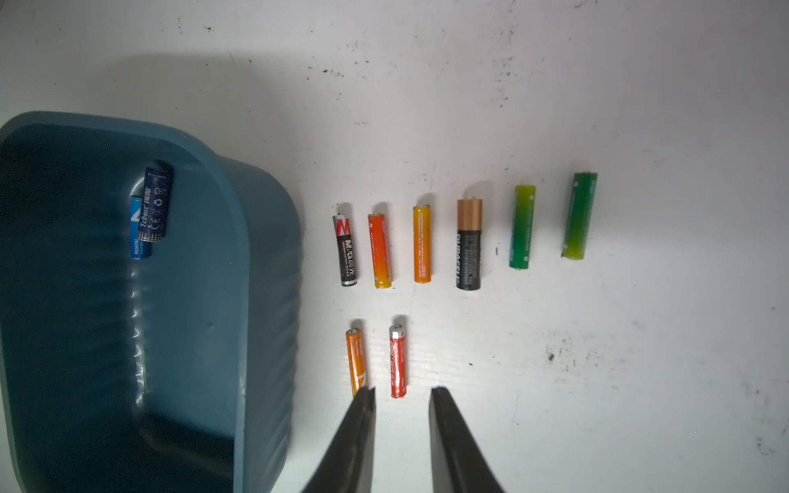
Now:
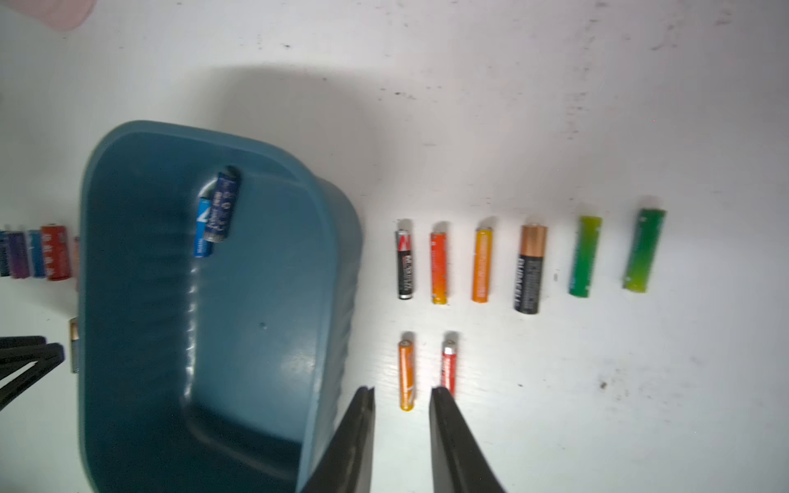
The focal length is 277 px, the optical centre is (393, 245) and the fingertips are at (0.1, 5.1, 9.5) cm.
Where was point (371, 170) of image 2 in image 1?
[306, 154]
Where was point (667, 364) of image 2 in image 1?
[611, 331]
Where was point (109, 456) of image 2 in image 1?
[50, 473]
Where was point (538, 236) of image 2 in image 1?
[474, 210]
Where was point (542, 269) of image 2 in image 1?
[481, 243]
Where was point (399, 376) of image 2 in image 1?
[350, 365]
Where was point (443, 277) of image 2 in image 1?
[384, 260]
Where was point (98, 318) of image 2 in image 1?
[20, 332]
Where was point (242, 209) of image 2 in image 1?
[177, 205]
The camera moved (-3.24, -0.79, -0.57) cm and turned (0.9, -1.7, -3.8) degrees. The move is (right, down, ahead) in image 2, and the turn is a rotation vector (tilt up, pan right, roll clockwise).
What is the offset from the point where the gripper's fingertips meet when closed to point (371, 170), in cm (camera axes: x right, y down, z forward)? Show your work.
Same point in image 1: (306, 154)
Lens distortion: small
Corrected for the turn = (306, 154) rotated by (-0.9, 1.7, 3.8) degrees = (321, 154)
Disparity in x = 321 − 371 = -50 px
Pixels from centre = 321 − 393 = -72 px
Depth = (focal length × move right − pixels from centre × move ahead) / disparity = (277 × (-3.24) − (-72) × (-0.57)) / (-50) = (-897.48 − 41.04) / (-50) = -938.52 / (-50) = 18.8 cm
Right of the camera ≈ -1.5 cm
Down from the camera ≈ -4.8 cm
From the fingertips = (right, down, depth) − fingertips = (-1.5, -4.8, 18.8) − (0.1, 5.1, 9.5) = (-1.6, -9.9, 9.3) cm
Between the fingers? no
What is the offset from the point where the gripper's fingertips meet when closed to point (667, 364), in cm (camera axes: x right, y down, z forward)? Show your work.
Same point in image 1: (611, 331)
Lens distortion: small
Corrected for the turn = (611, 331) rotated by (-0.9, 1.7, 3.8) degrees = (619, 353)
Disparity in x = 619 − 667 = -48 px
Pixels from centre = 619 − 393 = 226 px
Depth = (focal length × move right − pixels from centre × move ahead) / disparity = (277 × (-3.24) − 226 × (-0.57)) / (-48) = (-897.48 − (-128.82)) / (-48) = -768.66 / (-48) = 16.0 cm
Right of the camera ≈ 15.9 cm
Down from the camera ≈ 6.4 cm
From the fingertips = (right, down, depth) − fingertips = (15.9, 6.4, 16.0) − (0.1, 5.1, 9.5) = (15.8, 1.3, 6.5) cm
Between the fingers? no
